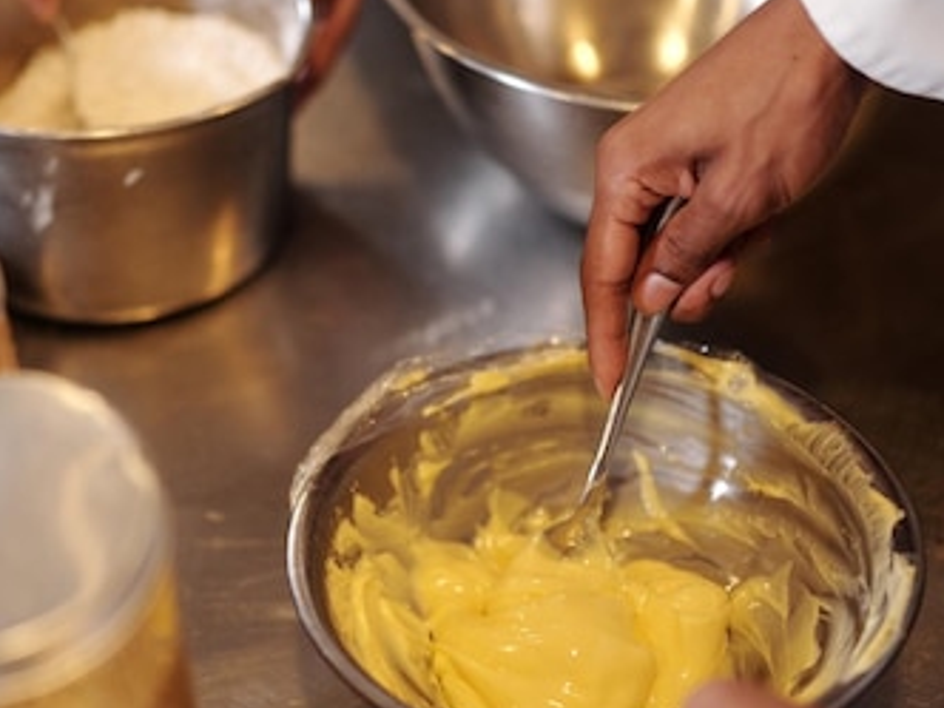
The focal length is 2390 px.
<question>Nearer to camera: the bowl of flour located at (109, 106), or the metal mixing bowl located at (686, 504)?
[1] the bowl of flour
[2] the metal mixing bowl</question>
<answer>2</answer>
